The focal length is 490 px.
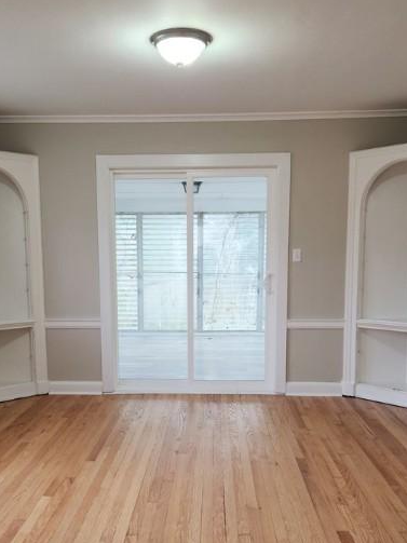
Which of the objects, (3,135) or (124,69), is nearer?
(124,69)

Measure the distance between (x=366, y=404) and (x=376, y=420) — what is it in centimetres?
42

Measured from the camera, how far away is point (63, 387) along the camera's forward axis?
455 centimetres

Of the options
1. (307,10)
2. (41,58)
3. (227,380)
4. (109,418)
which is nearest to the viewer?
(307,10)

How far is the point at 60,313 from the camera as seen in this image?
456cm

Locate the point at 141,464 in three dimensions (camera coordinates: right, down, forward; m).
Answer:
(-0.40, 1.25, 3.03)

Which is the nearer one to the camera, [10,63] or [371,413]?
[10,63]

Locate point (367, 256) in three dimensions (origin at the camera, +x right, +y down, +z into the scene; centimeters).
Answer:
(147, -12, 457)

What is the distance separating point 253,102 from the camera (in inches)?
164

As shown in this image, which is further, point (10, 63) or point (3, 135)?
point (3, 135)

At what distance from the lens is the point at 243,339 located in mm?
5162

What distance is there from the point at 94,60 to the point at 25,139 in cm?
160

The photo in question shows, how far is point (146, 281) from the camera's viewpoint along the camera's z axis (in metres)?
4.95

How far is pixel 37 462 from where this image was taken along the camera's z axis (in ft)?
9.94

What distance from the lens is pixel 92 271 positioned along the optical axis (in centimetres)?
456

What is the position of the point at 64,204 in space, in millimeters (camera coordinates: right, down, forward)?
(-1289, -609, 4530)

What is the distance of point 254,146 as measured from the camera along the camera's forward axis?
4.56 metres

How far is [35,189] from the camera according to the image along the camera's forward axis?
14.7 feet

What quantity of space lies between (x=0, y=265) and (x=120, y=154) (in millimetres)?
1506

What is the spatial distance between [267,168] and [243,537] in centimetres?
323

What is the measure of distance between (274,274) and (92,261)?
1.70 meters

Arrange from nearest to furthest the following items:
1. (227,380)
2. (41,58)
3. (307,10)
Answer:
(307,10) < (41,58) < (227,380)

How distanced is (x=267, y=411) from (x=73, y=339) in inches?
75.5
